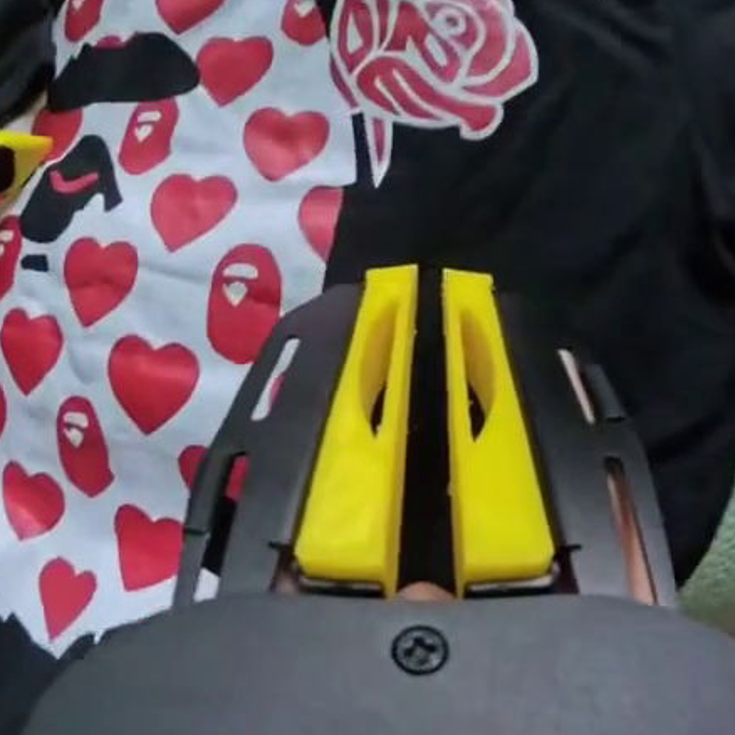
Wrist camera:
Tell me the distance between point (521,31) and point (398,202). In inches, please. approx 3.8 inches
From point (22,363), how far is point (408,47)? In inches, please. Estimated: 8.6 inches.
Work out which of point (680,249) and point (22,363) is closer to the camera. Looks like point (680,249).
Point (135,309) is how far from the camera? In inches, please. Somewhere near 6.9 inches.
